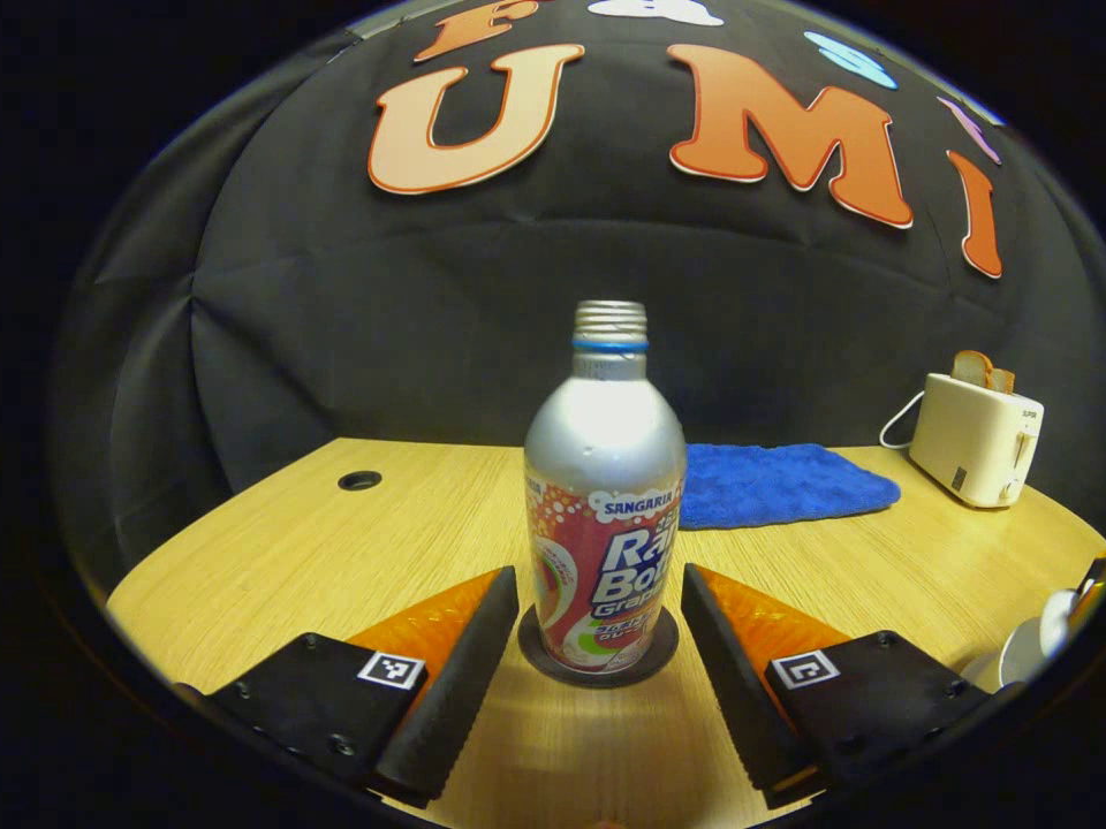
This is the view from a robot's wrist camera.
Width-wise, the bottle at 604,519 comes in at 5 centimeters.
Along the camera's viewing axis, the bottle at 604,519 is 11 centimeters out.
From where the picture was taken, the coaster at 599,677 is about 15 centimeters away.
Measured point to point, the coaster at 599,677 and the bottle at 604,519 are 12 centimeters apart.
